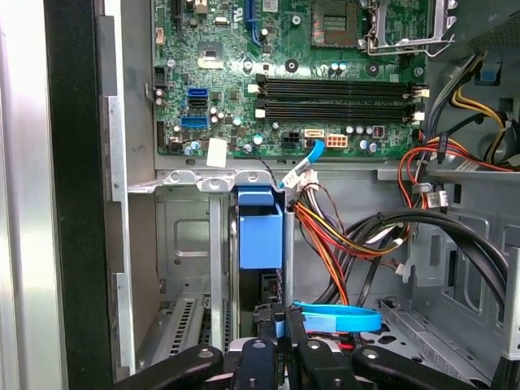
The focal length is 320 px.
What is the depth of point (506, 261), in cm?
20.0
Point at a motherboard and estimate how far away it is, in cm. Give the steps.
Pixel: (268, 76)
Endpoints: (153, 79), (424, 79)
Size in the image = 424 - 153 = 271 px
Actual size ≈ 24.9 cm
Distance from the camera = focal length * actual size / size in the image = 320 * 24.9 / 271 = 29.4 cm
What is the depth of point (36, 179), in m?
0.298
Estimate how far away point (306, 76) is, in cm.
29.4
